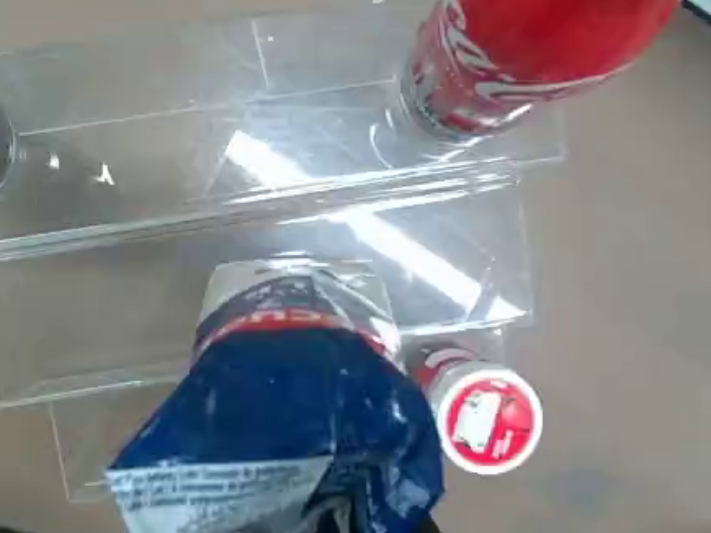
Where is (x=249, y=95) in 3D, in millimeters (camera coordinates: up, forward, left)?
(70, 259, 43)

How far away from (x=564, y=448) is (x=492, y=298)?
166 mm

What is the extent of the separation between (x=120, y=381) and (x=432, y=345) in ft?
0.67

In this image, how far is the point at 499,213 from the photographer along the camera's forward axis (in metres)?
0.33

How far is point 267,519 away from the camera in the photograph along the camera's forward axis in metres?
0.10

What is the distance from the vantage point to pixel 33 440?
407mm

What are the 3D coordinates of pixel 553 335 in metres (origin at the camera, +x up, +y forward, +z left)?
(-0.048, 0.433, -0.134)

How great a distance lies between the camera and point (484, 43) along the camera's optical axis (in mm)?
158

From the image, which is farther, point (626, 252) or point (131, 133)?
point (626, 252)

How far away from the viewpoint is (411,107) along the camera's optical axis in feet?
0.83

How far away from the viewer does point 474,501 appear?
17.18 inches

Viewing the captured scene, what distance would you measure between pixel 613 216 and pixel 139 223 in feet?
1.03

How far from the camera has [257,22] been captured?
25.7 cm

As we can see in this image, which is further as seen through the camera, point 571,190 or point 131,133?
point 571,190

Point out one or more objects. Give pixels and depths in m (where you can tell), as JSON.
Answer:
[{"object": "milk carton", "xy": [283, 447], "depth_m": 0.094}, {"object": "clear display stand", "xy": [254, 201]}]

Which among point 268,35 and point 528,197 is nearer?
point 268,35

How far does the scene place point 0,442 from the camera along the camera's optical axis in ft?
1.33

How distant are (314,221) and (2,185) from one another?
14.6 cm
